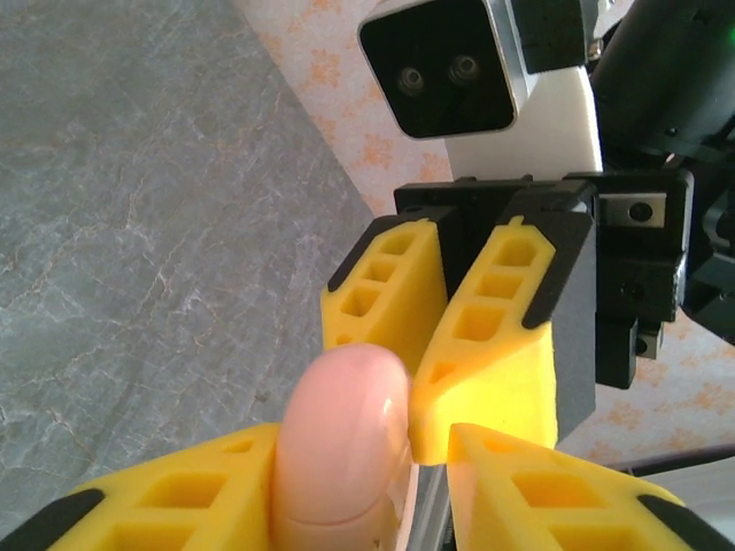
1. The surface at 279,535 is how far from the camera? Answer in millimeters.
74 mm or so.
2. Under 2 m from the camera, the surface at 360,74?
Yes.
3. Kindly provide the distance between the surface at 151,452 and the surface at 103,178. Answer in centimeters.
approx 20.9 cm
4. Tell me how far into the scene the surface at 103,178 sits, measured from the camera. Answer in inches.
Estimated at 13.7 in.
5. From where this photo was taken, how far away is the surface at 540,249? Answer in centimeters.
11.3 cm.
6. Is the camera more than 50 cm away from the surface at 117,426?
No.
